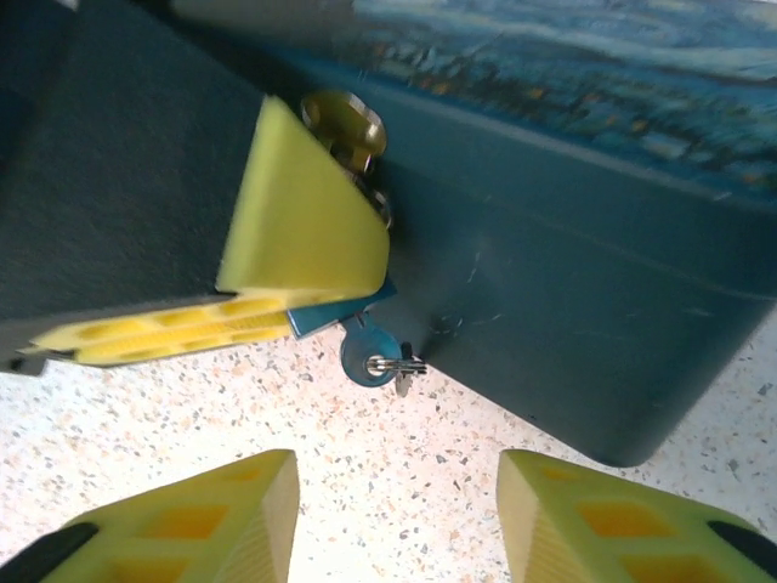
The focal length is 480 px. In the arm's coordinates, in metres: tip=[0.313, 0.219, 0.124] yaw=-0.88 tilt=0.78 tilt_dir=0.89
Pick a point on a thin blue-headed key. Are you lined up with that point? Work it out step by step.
Thin blue-headed key: pixel (367, 355)
Spot straight below the gripper: (450, 456)
Offset right in the image ~ -0.007 m
Offset up in the image ~ 0.026 m
Image right, in the arm's axes = (cos(yaw), sin(yaw)) = (cos(-0.88), sin(-0.88)) = (0.637, -0.771)
Image up, in the arm's axes = (-sin(yaw), cos(yaw)) = (0.771, 0.637)
Move = offset right * image right + offset up * image up = -0.007 * (0.637, -0.771) + 0.026 * (0.771, 0.637) = (0.016, 0.022) m
Target = tip + move = (0.313, 0.219) + (0.016, 0.022) = (0.329, 0.241) m
Length of the move = sqrt(0.016**2 + 0.022**2) = 0.027 m
Lined up (within 0.02 m)? 0.027 >= 0.02, so no
